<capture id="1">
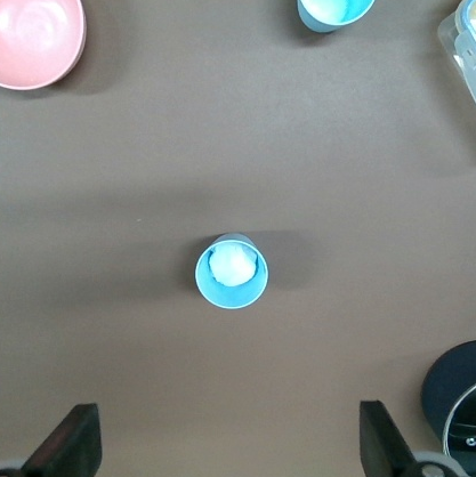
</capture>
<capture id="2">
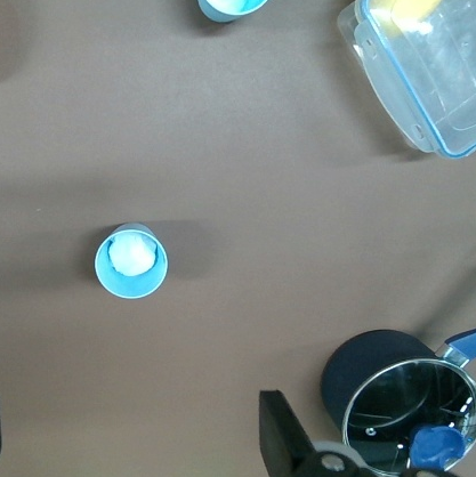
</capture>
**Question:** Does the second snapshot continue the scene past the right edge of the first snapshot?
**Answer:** yes

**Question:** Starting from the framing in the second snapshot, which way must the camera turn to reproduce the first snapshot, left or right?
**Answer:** left

